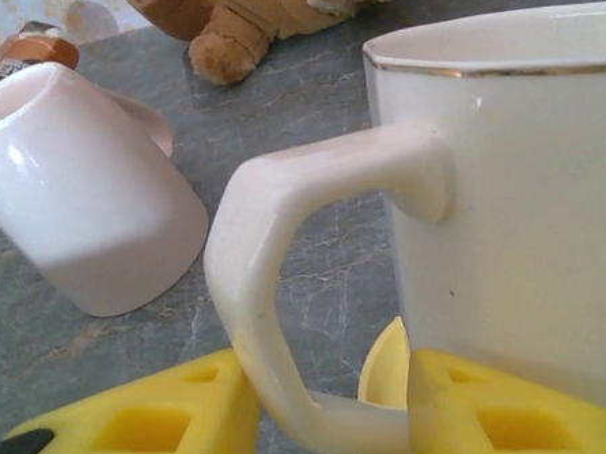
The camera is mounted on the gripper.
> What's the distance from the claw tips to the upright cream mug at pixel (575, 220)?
roughly 4.8 cm
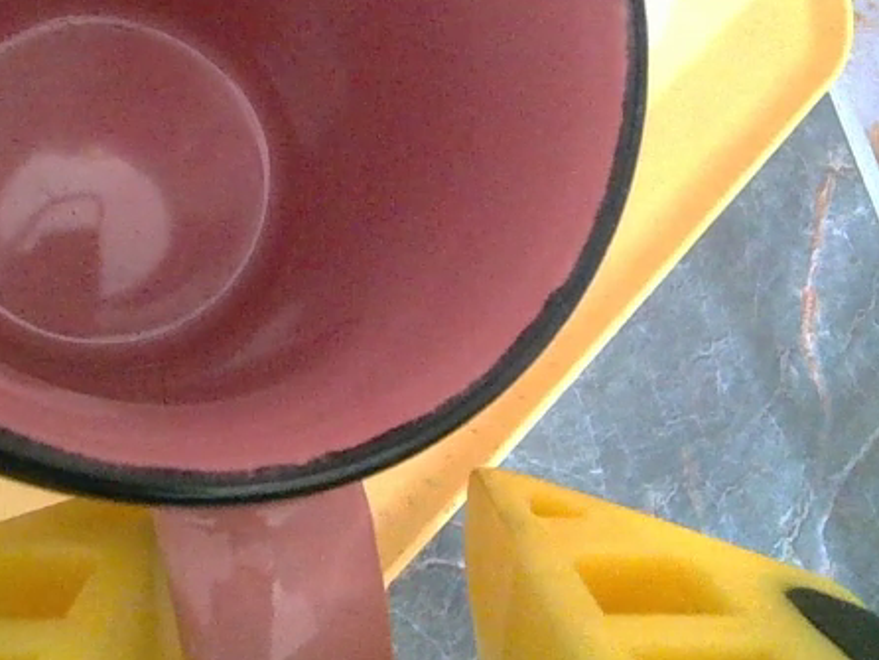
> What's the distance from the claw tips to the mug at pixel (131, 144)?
roughly 7.6 cm
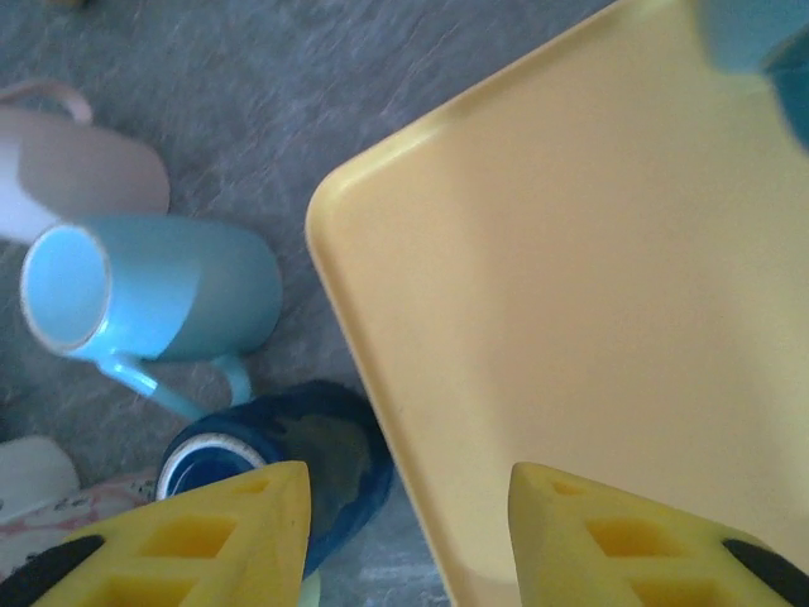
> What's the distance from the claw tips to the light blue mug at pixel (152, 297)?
roughly 17.2 cm
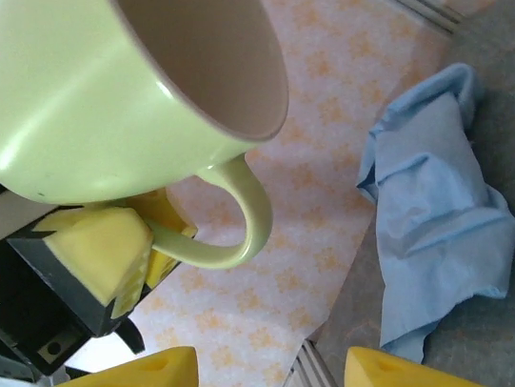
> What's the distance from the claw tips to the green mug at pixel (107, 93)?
roughly 8.1 cm
